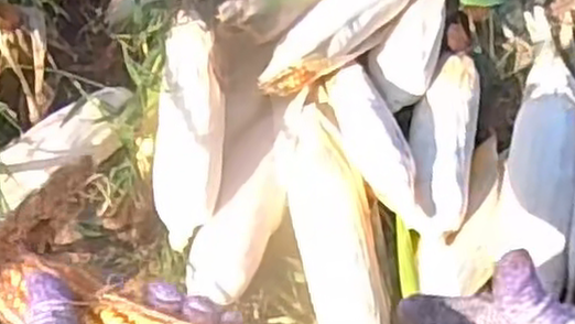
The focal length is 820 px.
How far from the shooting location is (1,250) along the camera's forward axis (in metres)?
0.41

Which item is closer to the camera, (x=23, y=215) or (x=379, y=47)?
(x=23, y=215)

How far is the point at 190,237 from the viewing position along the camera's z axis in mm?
721

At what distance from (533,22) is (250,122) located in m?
0.30

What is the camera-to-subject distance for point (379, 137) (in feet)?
2.49

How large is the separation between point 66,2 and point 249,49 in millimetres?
223

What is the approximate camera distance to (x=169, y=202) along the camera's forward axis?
72.3 cm

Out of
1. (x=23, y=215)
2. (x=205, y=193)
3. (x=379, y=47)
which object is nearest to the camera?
(x=23, y=215)

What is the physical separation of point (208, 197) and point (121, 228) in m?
0.09

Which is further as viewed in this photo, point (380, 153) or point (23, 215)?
point (380, 153)

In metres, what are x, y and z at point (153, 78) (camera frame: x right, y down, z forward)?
(-0.127, -0.079, 0.762)

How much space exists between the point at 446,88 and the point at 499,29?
133mm

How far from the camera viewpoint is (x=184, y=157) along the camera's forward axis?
72.1 cm

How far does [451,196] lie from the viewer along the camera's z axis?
0.74 metres

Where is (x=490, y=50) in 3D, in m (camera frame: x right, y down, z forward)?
(0.208, -0.116, 0.871)

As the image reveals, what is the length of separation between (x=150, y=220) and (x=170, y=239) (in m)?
0.03

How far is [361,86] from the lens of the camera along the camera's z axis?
0.77 metres

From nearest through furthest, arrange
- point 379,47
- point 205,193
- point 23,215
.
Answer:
1. point 23,215
2. point 205,193
3. point 379,47

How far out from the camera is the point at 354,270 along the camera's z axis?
0.74 meters

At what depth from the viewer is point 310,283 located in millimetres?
738

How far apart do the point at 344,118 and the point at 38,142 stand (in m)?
0.28

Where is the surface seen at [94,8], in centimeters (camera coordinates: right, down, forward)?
(-20.4, -16.3, 84.3)

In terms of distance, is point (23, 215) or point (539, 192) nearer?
point (23, 215)
